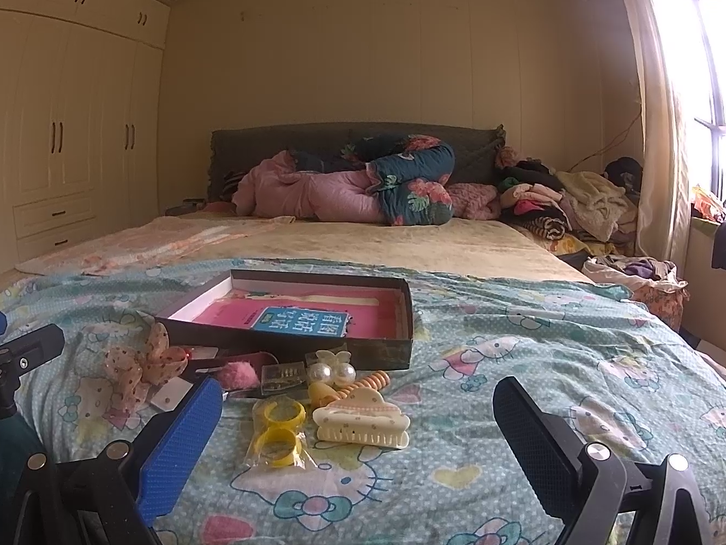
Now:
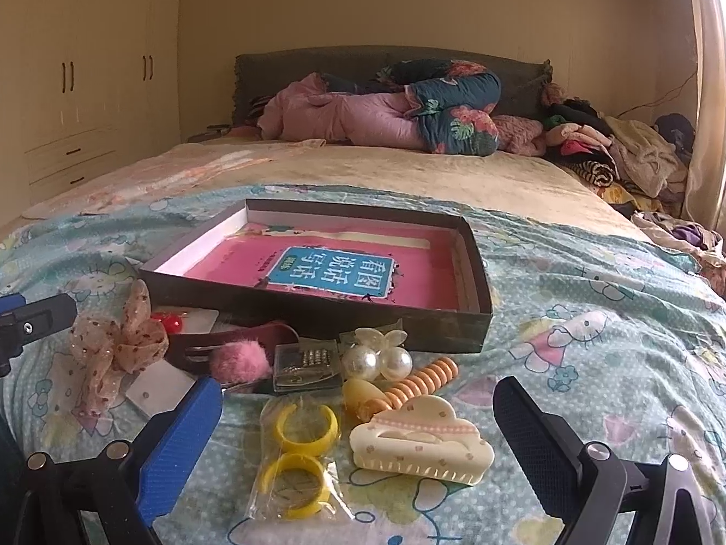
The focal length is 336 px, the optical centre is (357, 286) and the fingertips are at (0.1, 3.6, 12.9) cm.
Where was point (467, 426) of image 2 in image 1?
[391, 406]
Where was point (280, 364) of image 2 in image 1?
[265, 377]
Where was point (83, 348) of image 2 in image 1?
[114, 369]
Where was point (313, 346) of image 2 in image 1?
[288, 366]
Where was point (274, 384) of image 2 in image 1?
[261, 390]
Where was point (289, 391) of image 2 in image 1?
[272, 394]
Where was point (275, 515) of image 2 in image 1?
[263, 467]
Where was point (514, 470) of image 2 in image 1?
[432, 439]
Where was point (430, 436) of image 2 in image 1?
[366, 413]
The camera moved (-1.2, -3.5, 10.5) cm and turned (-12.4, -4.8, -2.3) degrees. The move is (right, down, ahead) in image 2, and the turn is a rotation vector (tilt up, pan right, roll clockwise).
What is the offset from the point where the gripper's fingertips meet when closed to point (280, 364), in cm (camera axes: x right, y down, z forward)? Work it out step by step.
Same point in image 1: (265, 377)
Lens distortion: small
Without the rotation = (265, 377) rotated by (12.4, 4.8, 2.3) degrees = (295, 298)
Disparity in y = 298 - 364 = -66 px
Pixels from centre = 298 - 286 = 12 px
Depth = (focal length * move down - pixels from centre * move ahead) / disparity = (336 * (-3.5) - 12 * 10.5) / (-66) = (-1176 - 126) / (-66) = -1302 / (-66) = 19.7 cm
Right of the camera: about -4.7 cm
Down from the camera: about 4.8 cm
Offset = (right, down, depth) - fingertips = (-4.7, 4.8, 19.7) - (0.1, 3.6, 12.9) = (-4.8, 1.2, 6.8) cm
Would closing now pinch that exact spot? no
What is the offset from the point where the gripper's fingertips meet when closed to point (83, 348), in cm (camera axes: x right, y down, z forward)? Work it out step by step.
Same point in image 1: (114, 369)
Lens distortion: too large to triangulate
Depth by eye: about 18.7 cm
Right of the camera: about -20.7 cm
Down from the camera: about 4.7 cm
Offset = (right, down, depth) - fingertips = (-20.7, 4.7, 18.7) - (0.1, 3.6, 12.9) = (-20.8, 1.1, 5.8) cm
Would closing now pinch that exact spot? no
